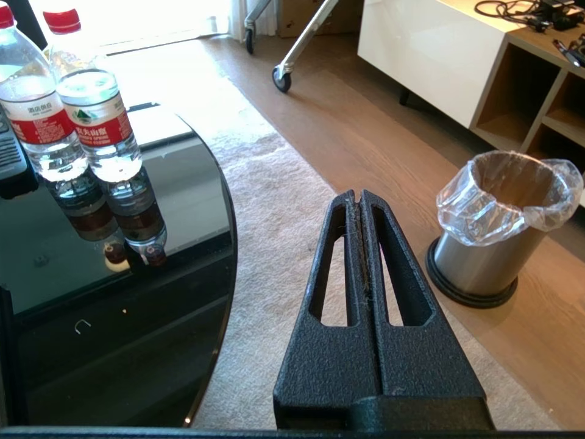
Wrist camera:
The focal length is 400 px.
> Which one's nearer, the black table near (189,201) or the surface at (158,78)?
black table near (189,201)
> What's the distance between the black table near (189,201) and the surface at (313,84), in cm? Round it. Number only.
127
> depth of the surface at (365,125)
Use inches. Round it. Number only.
57
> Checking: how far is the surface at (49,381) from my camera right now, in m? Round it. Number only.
0.36
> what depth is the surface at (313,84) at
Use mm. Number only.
1654
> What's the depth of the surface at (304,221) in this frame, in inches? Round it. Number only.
43
